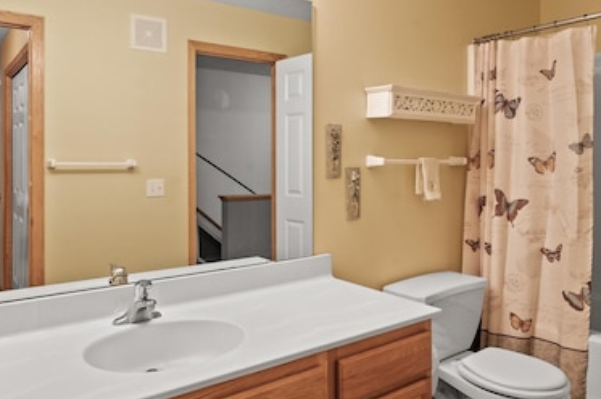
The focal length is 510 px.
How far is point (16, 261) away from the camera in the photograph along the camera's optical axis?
1.46 m

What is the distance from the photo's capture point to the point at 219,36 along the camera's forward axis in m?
1.78

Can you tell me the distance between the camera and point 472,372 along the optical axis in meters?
2.08

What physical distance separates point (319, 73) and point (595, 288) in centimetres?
194

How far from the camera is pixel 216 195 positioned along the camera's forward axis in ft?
6.04

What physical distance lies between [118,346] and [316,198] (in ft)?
3.28

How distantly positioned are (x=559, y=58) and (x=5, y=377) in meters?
2.47

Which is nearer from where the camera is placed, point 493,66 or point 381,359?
point 381,359

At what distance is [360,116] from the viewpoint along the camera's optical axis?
2241mm

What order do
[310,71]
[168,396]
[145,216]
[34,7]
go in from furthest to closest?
[310,71], [145,216], [34,7], [168,396]

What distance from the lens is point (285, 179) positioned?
2042 millimetres

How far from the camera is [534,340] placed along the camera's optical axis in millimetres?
2522

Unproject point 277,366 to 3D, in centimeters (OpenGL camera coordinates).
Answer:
(-6, -42, -131)

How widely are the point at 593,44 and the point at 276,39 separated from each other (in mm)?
1476

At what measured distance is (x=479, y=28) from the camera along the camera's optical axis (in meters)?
2.78

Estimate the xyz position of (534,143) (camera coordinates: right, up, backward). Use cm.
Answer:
(112, 27, -249)

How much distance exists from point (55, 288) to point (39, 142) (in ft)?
1.45

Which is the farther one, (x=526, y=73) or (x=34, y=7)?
(x=526, y=73)

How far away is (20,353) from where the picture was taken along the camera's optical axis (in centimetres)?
126

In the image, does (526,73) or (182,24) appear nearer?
(182,24)

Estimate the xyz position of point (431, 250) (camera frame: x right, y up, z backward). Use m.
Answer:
(0.66, -0.25, -2.63)

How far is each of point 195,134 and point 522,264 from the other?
5.61ft

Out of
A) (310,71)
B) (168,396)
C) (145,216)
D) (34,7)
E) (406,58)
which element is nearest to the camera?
(168,396)
